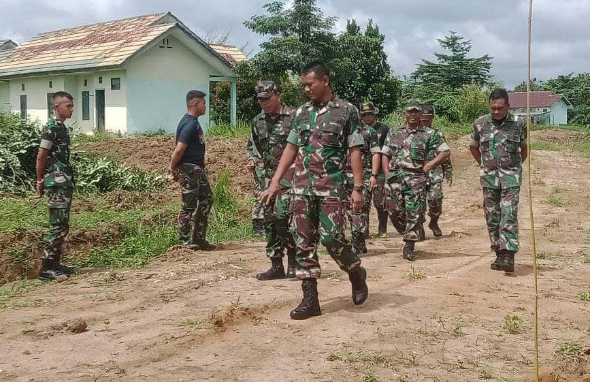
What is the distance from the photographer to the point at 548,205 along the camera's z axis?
1390 cm

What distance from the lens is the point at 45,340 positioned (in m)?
5.08

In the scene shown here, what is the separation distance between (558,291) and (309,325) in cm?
274

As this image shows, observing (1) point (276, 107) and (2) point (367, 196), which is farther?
(2) point (367, 196)

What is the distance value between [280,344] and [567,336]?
2.22m

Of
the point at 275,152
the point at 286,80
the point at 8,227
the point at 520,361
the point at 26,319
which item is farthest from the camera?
the point at 286,80

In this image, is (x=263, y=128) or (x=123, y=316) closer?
(x=123, y=316)

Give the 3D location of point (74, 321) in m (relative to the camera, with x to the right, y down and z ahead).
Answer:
(-1.72, 1.02, 5.36)

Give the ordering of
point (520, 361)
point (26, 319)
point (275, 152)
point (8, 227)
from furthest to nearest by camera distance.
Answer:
point (8, 227) > point (275, 152) > point (26, 319) > point (520, 361)

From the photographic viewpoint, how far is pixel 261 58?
21.9 metres

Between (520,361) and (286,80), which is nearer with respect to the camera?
(520,361)

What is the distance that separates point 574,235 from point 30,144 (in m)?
9.17

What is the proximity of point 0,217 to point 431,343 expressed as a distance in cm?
631

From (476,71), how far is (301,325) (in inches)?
1570

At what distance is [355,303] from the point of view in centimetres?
578

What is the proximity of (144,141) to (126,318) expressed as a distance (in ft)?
38.5

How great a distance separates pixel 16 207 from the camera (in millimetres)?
9602

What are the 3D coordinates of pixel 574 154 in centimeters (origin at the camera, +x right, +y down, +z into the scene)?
(957, -124, 2359)

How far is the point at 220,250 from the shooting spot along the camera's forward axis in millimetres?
8938

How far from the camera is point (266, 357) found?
15.2ft

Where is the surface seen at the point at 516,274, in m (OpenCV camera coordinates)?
(2.36, 0.89, 7.35)

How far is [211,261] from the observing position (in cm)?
805

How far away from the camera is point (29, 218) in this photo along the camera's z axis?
9016 millimetres
